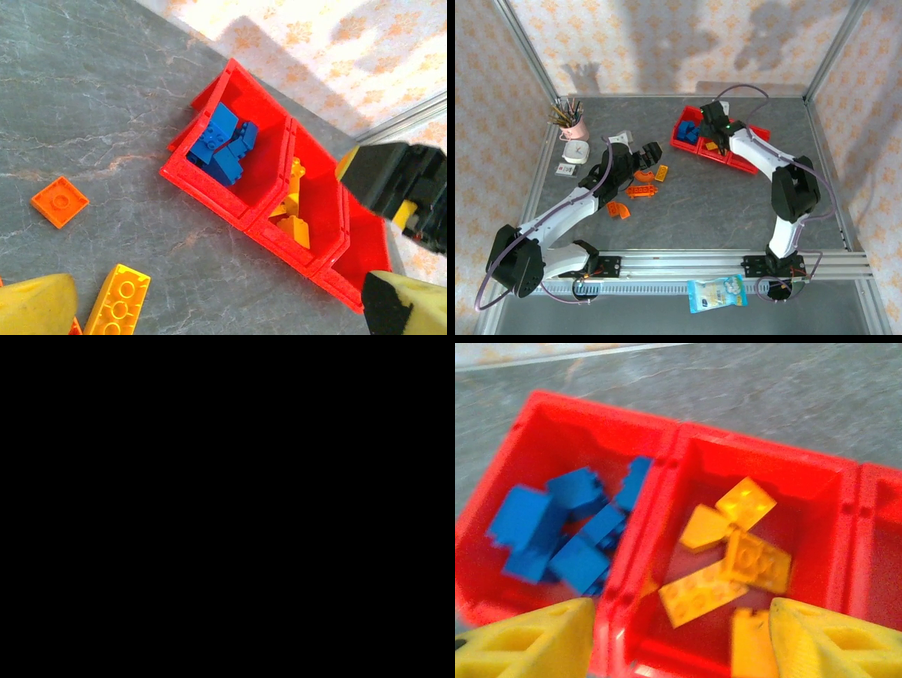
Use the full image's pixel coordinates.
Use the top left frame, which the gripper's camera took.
Operator: Where is the containers near (199,192) left-right relative to the gripper fingers, and how far in inches? Count right as positive.
Robot: -0.8
Operator: How much further along its pointing direction must the tool tip go to reach the level of the containers near (199,192) in inches?
Robot: 8.1
